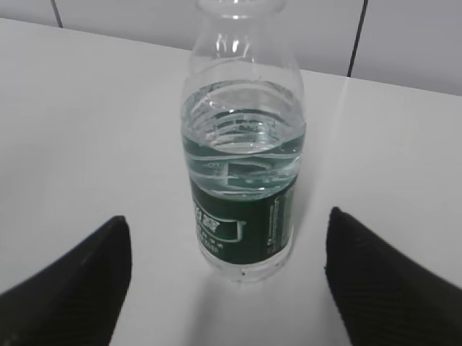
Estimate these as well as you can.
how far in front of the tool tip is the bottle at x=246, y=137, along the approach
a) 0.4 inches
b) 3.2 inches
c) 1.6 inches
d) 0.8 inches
c)
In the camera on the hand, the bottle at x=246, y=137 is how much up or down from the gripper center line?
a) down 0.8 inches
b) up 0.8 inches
b)
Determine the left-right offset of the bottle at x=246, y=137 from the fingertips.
right 0.3 inches
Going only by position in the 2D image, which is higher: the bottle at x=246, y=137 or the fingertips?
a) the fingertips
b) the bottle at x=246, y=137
b)
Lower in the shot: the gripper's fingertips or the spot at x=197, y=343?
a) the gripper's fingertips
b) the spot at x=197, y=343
b)
